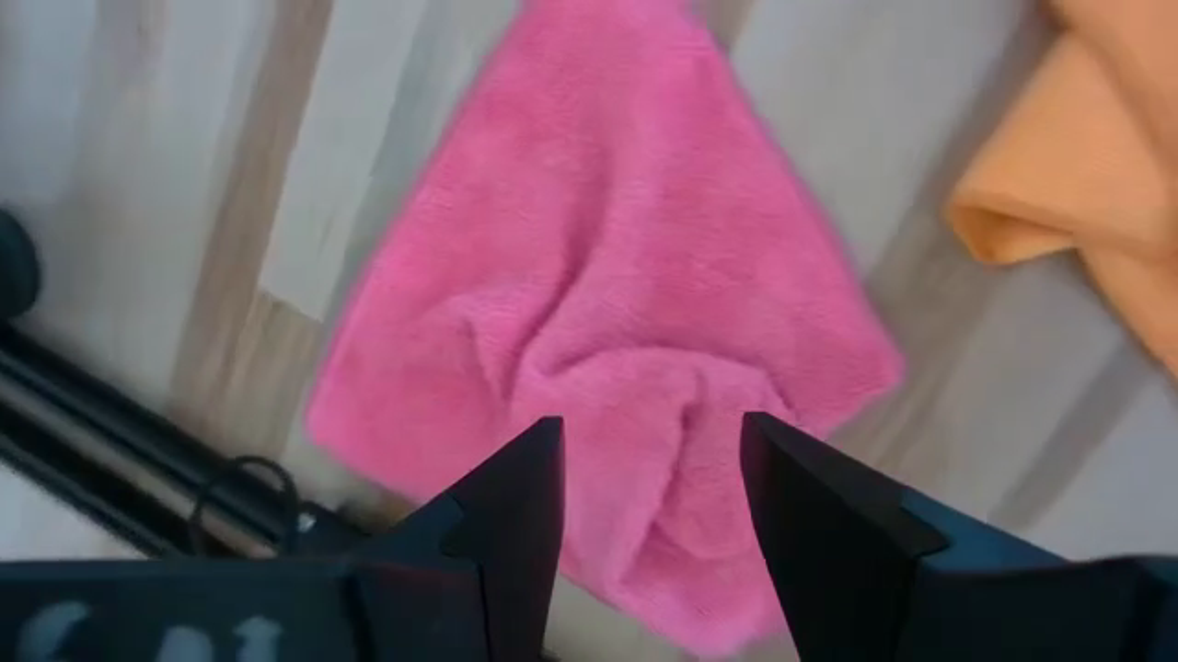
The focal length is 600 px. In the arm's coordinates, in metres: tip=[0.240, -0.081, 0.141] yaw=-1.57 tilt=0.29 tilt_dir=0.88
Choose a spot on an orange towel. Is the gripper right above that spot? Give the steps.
Orange towel: pixel (1070, 182)
Spot straight below the gripper: (698, 327)
Offset right in the picture ≈ 0.121 m
Offset up in the picture ≈ 0.055 m
Picture right, in the arm's axes = (cos(yaw), sin(yaw)) = (cos(-1.57), sin(-1.57)) = (0.001, -1.000)
Picture up, in the arm's axes = (-sin(yaw), cos(yaw)) = (1.000, 0.001)
Move = offset right × picture right + offset up × picture up = 0.121 × (0.001, -1.000) + 0.055 × (1.000, 0.001) = (0.055, -0.121) m
Goal = tip + move = (0.240, -0.081) + (0.055, -0.121) = (0.295, -0.202) m
Length of the move = √(0.055² + (-0.121)²) = 0.133 m
Lined up (within 0.02 m)? 0.133 ≥ 0.02, so no
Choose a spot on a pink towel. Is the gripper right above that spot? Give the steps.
Pink towel: pixel (608, 285)
Spot straight below the gripper: (698, 327)
Offset right in the picture ≈ -0.038 m
Offset up in the picture ≈ 0.017 m
Picture right, in the arm's axes = (cos(yaw), sin(yaw)) = (cos(-1.57), sin(-1.57)) = (0.001, -1.000)
Picture up, in the arm's axes = (-sin(yaw), cos(yaw)) = (1.000, 0.001)
Move = offset right × picture right + offset up × picture up = -0.038 × (0.001, -1.000) + 0.017 × (1.000, 0.001) = (0.017, 0.038) m
Goal = tip + move = (0.240, -0.081) + (0.017, 0.038) = (0.257, -0.043) m
Length of the move = √(0.017² + 0.038²) = 0.042 m
Lined up (within 0.02 m)? 0.042 ≥ 0.02, so no
